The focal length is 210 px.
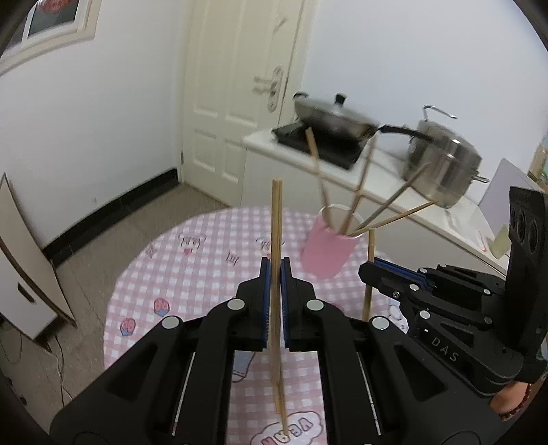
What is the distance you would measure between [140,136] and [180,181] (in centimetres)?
59.2

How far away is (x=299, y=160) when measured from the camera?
1.939 feet

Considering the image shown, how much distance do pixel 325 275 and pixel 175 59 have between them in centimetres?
167.2

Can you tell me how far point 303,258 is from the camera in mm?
380

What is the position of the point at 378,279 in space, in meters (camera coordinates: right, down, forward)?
(0.076, 0.050, 0.137)

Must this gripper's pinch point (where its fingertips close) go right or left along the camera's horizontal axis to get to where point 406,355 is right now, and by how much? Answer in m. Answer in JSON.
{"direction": "right", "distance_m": 0.043}

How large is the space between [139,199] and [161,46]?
1196mm

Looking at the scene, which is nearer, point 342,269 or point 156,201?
point 342,269

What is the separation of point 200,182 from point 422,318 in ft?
5.701

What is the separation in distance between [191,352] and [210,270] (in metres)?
0.291

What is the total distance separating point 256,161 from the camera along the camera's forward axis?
0.655m

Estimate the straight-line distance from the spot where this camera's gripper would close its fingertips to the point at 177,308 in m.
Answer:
0.231

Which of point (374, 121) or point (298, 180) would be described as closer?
point (298, 180)

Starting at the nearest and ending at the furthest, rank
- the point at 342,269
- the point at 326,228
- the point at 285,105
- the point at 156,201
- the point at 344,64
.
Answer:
1. the point at 326,228
2. the point at 342,269
3. the point at 344,64
4. the point at 285,105
5. the point at 156,201

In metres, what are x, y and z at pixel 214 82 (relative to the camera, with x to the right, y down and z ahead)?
(-0.387, -0.818, 1.132)

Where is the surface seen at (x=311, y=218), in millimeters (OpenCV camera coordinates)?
(85, 18, 496)

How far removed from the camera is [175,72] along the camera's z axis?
3.941 ft

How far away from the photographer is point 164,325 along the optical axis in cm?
6.2

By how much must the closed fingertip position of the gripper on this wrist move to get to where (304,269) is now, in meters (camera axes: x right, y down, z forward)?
(0.053, 0.072, 0.243)

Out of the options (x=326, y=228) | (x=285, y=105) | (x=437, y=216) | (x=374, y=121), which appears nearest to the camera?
(x=326, y=228)

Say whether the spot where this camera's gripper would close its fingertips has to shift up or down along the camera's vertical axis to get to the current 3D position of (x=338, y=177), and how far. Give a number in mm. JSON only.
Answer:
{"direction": "up", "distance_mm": 125}

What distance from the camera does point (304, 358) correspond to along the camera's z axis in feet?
0.800

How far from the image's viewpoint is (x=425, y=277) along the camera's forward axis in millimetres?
126

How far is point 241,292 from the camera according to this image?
0.090 m

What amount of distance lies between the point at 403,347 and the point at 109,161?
163.6 centimetres

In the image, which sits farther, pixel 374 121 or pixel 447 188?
pixel 374 121

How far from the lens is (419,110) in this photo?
69.4 cm
